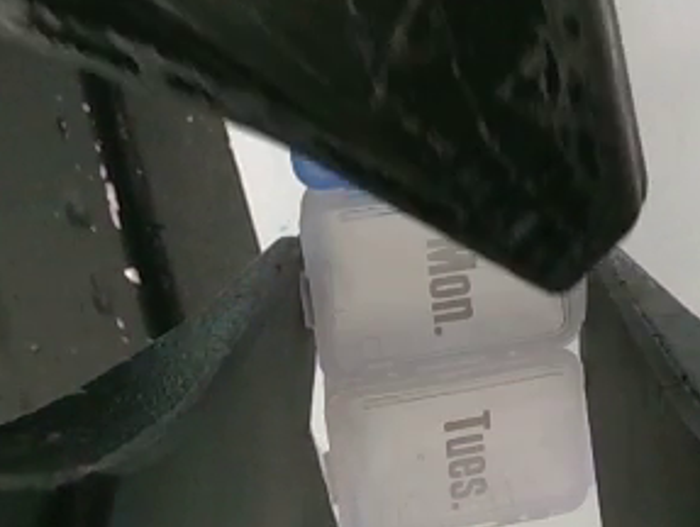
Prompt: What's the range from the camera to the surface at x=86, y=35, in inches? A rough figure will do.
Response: 3 in

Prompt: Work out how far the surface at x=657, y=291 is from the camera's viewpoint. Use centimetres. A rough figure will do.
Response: 11 cm

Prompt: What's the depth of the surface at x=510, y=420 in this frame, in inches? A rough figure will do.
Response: 6 in

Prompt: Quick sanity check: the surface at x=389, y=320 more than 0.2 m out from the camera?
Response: no

